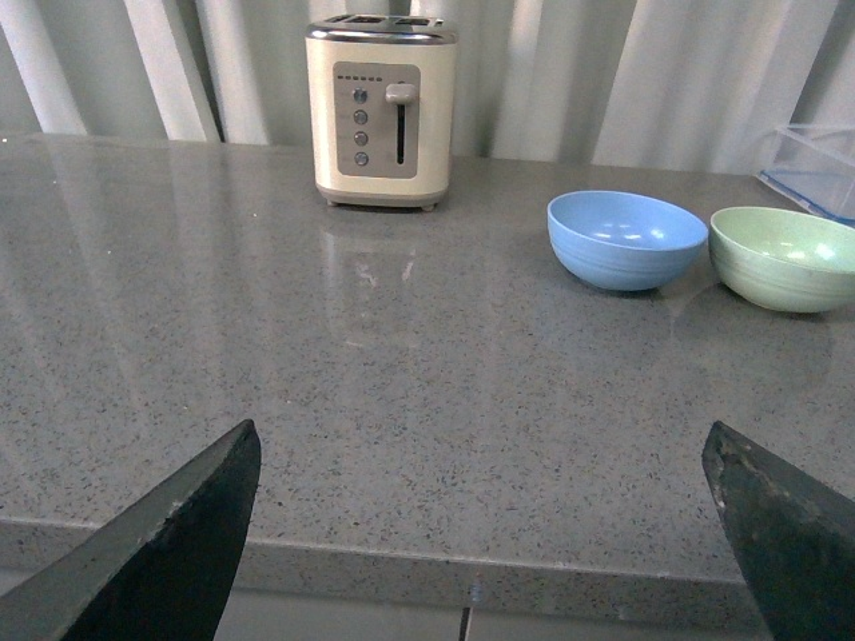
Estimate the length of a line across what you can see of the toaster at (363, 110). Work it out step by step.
Physical span ≈ 14.0 cm
Edge pixels: (311, 109), (452, 114)
Apparent span = √((452 − 311)² + (114 − 109)²) = 141 px
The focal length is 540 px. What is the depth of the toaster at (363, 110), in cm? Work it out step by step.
Distance = focal length × physical span ÷ apparent span = 540 × 14.0 ÷ 141 = 53.6 cm
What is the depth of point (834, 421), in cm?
32.6
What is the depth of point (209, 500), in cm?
7.9
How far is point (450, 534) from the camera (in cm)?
24.9
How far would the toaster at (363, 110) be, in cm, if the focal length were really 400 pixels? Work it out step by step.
Distance = focal length × physical span ÷ apparent span = 400 × 14.0 ÷ 141 = 39.7 cm
